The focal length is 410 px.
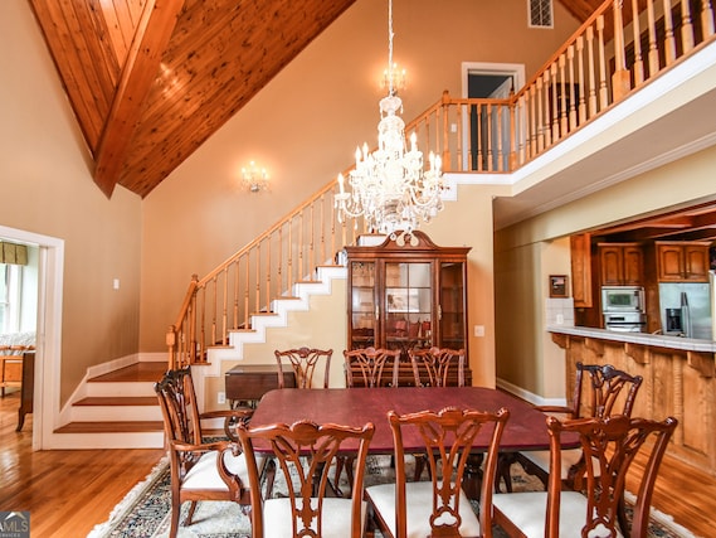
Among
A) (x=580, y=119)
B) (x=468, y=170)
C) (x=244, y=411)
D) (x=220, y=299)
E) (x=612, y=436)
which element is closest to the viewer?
(x=612, y=436)

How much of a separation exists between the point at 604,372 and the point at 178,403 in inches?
97.5

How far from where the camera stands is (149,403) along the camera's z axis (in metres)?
4.18

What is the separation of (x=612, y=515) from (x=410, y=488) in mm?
844

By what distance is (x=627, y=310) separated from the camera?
5.96m

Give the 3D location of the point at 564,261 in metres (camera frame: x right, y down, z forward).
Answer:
(2.73, -0.10, 5.50)

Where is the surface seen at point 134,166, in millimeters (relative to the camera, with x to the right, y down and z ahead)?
(-2830, -1288, 5176)

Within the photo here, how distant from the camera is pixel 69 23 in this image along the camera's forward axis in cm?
354

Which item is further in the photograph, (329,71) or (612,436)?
(329,71)

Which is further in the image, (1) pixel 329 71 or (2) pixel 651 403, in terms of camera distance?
(1) pixel 329 71

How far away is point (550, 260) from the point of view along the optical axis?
550cm

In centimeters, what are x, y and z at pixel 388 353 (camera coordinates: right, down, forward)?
(24, 68, 336)

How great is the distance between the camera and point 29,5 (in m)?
3.48

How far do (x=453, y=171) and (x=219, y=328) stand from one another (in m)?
3.76

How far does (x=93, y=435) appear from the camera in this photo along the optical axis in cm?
379

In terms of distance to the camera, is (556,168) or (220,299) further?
(220,299)

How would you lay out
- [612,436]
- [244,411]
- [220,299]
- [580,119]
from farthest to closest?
1. [220,299]
2. [580,119]
3. [244,411]
4. [612,436]

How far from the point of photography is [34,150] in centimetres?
359

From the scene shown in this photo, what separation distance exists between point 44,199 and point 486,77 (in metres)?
6.68

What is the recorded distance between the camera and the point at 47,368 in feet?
12.6

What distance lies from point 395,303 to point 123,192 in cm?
394

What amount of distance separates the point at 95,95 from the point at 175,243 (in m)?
2.42

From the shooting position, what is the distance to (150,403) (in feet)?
13.7
